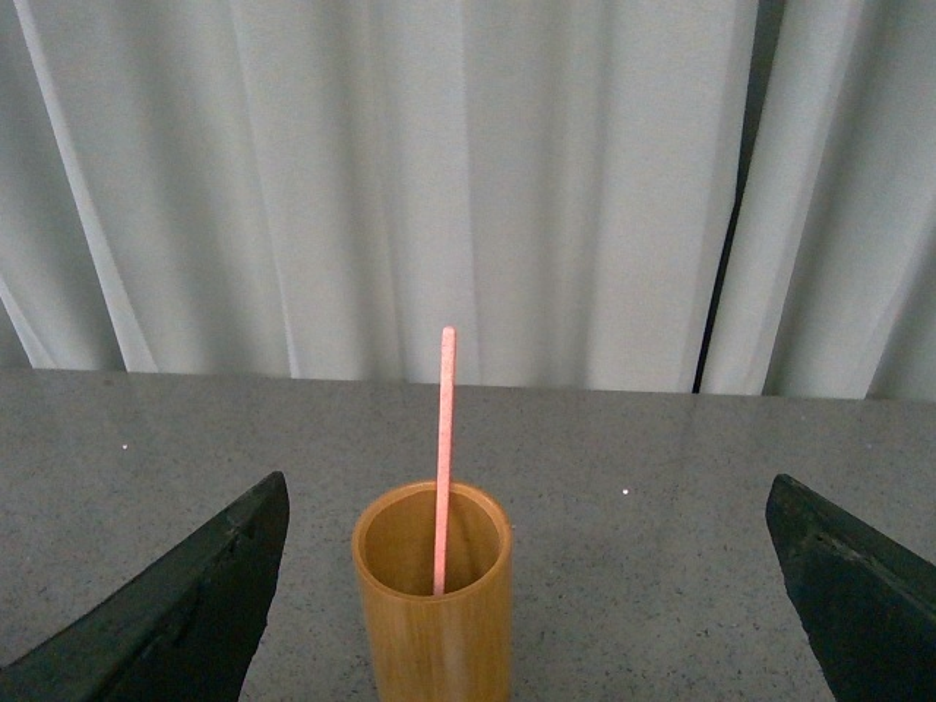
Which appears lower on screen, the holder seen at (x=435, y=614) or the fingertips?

The holder seen at (x=435, y=614).

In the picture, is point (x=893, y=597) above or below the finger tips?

Below.

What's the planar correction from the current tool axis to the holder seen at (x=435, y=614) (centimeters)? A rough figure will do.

left by 2, then down by 16

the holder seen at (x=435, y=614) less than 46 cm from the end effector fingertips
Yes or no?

Yes.

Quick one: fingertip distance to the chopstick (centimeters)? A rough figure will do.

22

